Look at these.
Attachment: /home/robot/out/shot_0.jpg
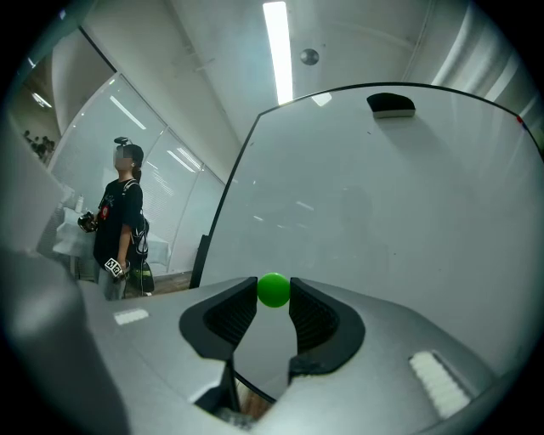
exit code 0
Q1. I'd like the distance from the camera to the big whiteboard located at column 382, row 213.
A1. 6.6 inches.

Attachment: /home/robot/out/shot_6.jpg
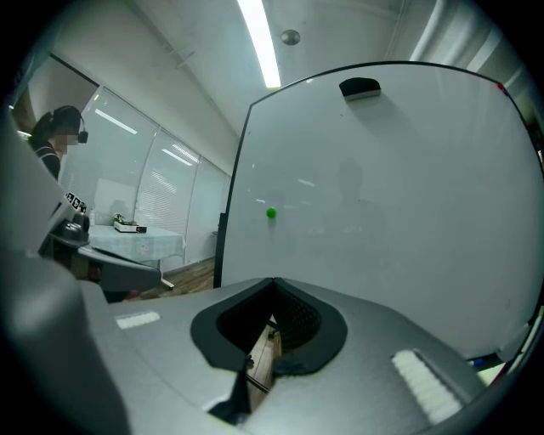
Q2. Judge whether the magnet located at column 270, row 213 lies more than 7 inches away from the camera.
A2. Yes.

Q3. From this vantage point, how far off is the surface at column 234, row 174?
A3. 20.1 inches.

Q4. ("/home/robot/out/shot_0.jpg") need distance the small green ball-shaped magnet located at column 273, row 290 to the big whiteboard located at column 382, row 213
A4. 7.8 inches.

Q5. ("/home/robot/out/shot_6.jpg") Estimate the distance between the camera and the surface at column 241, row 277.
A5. 16.2 inches.

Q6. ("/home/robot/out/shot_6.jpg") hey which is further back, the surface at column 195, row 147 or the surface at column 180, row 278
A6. The surface at column 195, row 147.

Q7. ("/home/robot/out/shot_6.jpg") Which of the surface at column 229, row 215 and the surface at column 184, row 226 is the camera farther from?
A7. The surface at column 184, row 226.

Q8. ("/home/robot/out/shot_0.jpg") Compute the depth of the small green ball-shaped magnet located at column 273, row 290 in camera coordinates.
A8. 4.1 inches.

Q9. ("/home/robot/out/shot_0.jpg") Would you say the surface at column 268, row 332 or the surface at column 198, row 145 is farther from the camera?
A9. The surface at column 198, row 145.

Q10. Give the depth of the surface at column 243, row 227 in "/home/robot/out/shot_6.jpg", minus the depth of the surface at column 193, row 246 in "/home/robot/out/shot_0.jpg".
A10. -81.7 inches.

